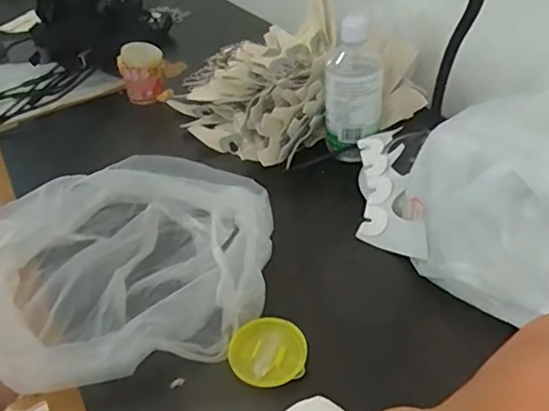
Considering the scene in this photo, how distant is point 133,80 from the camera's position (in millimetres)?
877

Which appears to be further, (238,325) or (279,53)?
(279,53)

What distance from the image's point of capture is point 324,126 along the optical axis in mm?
728

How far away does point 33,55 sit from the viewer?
1.007 metres

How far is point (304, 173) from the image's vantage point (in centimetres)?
67.4

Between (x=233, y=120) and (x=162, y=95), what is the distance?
6.62 inches

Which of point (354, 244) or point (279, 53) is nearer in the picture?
point (354, 244)

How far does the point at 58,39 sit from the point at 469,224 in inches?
33.48

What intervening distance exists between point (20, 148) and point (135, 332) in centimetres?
57.6

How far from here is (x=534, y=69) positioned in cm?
56.3

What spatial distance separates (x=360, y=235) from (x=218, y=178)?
0.177 meters

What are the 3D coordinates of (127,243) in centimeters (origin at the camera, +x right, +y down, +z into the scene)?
(-15.5, 4.0, 57.1)

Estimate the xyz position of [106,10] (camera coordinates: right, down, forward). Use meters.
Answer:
(-0.309, -0.357, 0.974)

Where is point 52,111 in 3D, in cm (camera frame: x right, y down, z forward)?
(-36.4, -15.4, 87.6)

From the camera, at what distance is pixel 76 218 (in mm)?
621

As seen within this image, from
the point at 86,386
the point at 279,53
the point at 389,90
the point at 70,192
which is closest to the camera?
the point at 86,386

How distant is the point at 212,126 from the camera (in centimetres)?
79.7

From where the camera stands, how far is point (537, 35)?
540 millimetres

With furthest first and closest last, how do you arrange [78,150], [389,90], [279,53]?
1. [78,150]
2. [279,53]
3. [389,90]

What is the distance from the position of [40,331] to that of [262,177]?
316 mm

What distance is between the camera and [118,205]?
64.9cm

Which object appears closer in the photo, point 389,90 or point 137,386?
point 137,386

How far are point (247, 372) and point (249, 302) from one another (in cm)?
6.2
